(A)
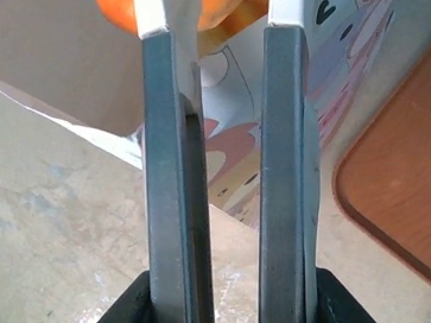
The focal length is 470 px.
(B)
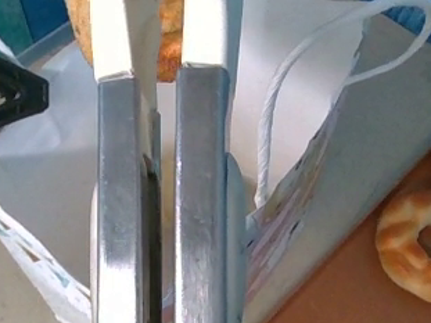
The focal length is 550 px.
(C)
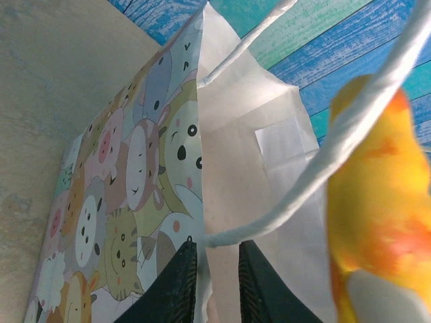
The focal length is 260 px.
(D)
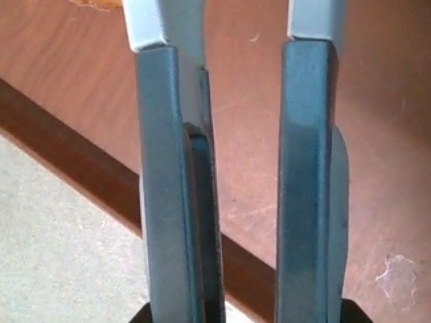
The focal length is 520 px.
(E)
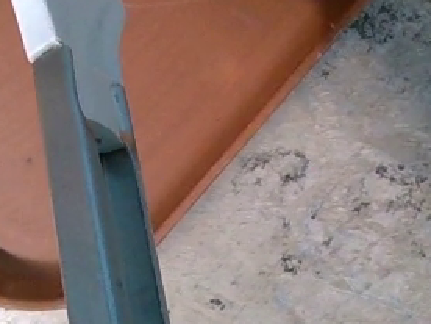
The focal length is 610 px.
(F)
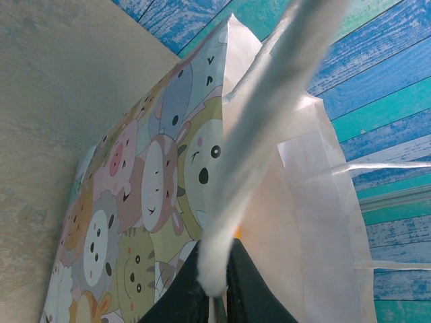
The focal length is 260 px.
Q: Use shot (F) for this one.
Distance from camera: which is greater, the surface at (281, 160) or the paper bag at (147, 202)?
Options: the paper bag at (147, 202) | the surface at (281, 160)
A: the surface at (281, 160)
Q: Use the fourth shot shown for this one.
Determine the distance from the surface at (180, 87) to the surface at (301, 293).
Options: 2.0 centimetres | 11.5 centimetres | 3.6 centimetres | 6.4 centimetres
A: 3.6 centimetres
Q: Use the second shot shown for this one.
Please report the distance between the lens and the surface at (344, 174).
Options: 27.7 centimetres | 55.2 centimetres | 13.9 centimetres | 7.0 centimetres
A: 55.2 centimetres
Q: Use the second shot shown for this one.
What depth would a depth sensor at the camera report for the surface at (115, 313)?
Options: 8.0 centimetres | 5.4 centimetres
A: 8.0 centimetres
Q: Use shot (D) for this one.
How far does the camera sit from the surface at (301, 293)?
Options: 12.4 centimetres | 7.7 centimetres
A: 7.7 centimetres
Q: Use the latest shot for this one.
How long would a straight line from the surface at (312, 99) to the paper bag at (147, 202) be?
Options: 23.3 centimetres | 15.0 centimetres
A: 15.0 centimetres
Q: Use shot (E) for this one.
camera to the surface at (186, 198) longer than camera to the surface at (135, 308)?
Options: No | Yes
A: Yes
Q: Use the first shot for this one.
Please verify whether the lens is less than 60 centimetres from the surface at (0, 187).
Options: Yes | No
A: Yes
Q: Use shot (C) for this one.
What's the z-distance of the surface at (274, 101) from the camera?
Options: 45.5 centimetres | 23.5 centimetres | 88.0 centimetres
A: 23.5 centimetres
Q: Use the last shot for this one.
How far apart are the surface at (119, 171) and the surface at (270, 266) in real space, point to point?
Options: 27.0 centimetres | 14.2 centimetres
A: 14.2 centimetres
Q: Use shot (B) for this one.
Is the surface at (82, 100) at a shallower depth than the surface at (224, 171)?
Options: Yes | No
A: No
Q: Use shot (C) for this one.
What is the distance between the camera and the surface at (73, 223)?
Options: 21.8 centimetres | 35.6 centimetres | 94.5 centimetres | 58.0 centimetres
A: 21.8 centimetres
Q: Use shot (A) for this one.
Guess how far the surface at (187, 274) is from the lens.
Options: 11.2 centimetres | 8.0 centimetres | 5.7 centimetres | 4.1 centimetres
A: 8.0 centimetres
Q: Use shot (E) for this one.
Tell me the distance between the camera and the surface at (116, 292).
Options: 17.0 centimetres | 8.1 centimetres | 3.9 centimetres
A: 8.1 centimetres
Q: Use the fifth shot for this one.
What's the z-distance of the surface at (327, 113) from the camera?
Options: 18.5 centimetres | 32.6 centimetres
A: 18.5 centimetres
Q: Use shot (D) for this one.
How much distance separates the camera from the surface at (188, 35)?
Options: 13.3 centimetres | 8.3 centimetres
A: 8.3 centimetres
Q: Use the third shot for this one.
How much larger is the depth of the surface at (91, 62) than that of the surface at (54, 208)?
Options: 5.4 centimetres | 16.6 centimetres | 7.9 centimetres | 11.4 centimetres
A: 11.4 centimetres
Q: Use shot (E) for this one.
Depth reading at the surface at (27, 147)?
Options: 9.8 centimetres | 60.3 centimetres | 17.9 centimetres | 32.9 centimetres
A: 17.9 centimetres
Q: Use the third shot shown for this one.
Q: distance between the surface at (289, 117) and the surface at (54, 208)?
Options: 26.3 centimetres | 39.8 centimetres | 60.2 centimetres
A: 26.3 centimetres
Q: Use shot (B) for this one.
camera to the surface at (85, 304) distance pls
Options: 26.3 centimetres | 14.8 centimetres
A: 26.3 centimetres
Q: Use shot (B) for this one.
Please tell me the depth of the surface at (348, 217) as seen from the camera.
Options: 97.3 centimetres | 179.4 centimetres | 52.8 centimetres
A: 52.8 centimetres
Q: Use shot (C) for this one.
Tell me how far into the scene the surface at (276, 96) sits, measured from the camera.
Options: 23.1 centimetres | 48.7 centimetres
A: 23.1 centimetres
